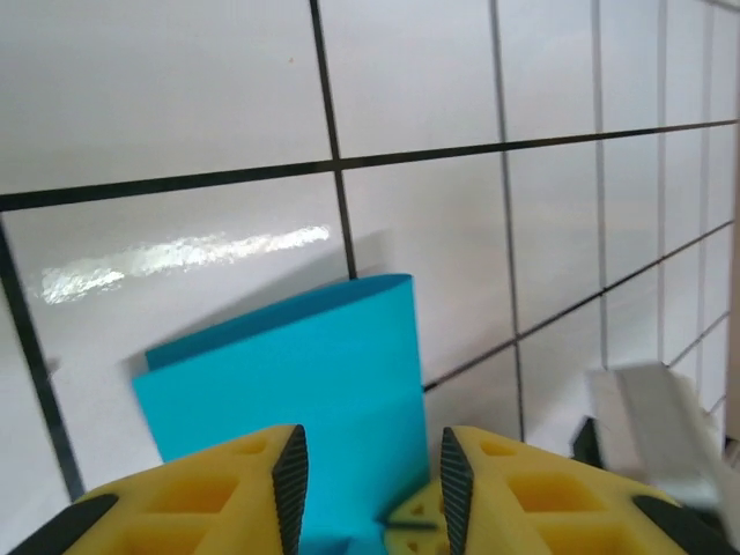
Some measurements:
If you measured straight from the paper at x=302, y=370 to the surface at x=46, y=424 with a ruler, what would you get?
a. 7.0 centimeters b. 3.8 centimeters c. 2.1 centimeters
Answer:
a. 7.0 centimeters
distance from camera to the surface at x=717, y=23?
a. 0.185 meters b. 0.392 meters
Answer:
b. 0.392 meters
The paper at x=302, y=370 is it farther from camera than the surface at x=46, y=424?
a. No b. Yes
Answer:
b. Yes
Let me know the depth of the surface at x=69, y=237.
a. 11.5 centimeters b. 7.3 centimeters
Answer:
a. 11.5 centimeters
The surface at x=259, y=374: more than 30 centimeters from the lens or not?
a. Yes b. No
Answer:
b. No
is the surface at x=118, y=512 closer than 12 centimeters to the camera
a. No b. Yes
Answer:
b. Yes
